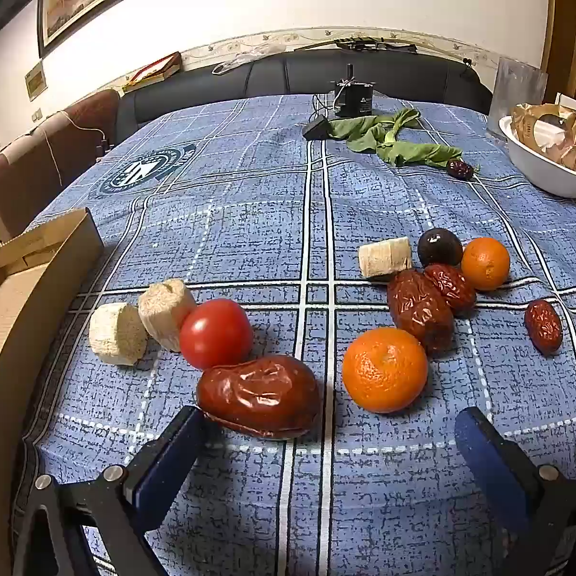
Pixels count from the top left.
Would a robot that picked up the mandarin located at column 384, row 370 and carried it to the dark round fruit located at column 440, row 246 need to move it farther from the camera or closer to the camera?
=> Farther
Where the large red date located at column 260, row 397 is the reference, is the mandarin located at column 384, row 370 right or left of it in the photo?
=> Right
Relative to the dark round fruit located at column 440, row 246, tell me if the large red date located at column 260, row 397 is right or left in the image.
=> Left
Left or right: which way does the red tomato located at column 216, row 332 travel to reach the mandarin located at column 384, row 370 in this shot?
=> Right
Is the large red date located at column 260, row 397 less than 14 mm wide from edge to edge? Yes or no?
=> No
